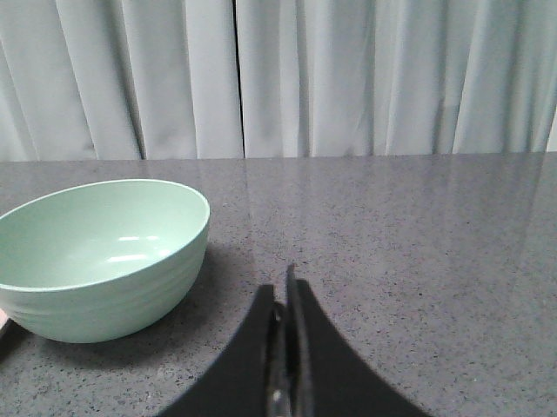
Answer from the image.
Q1. How far does the camera sit from the green bowl @ x=105, y=287? Roughly is fine.
A1. The depth is 31 cm.

Q2. Which has the lower depth value, the spot at x=129, y=333 or the spot at x=449, y=160?
A2. Pretty sure it's the spot at x=129, y=333.

Q3. Order the spot at x=100, y=149 and the spot at x=249, y=317 by distance to the camera: which is closest?
A3. The spot at x=249, y=317, I think.

Q4. Let me know the depth of the spot at x=238, y=343. Roughly is fine.
A4. 8 cm, roughly.

Q5. How long would a straight line from the green bowl @ x=105, y=287 to the spot at x=129, y=333 be? Roughly is fine.
A5. That's roughly 8 cm.

Q6. Which is nearer to the camera, would you say: the spot at x=142, y=227 or the spot at x=397, y=107?
A6. That's the spot at x=142, y=227.

